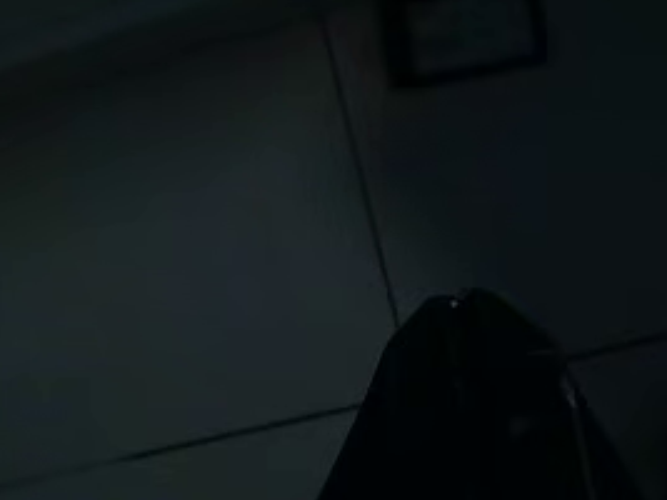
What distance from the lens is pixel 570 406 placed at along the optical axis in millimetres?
82

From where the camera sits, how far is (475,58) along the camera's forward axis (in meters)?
0.636

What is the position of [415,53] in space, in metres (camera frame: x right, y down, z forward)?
(0.054, -0.128, 0.644)

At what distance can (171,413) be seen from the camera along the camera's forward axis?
705 mm

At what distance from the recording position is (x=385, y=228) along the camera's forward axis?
65.4 cm

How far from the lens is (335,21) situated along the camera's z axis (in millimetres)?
657

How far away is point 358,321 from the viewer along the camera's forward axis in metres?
0.662

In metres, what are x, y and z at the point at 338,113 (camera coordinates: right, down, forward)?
(0.004, -0.090, 0.660)

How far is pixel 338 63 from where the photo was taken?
2.162ft

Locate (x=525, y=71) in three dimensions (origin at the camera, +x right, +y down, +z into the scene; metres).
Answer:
(0.123, -0.115, 0.631)

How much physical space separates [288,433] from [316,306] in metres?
0.089

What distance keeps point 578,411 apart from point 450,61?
57.7cm

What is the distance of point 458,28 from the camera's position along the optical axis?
0.638 m

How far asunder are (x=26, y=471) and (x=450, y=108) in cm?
40.0

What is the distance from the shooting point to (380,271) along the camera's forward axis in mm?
656

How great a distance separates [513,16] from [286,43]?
0.496 feet
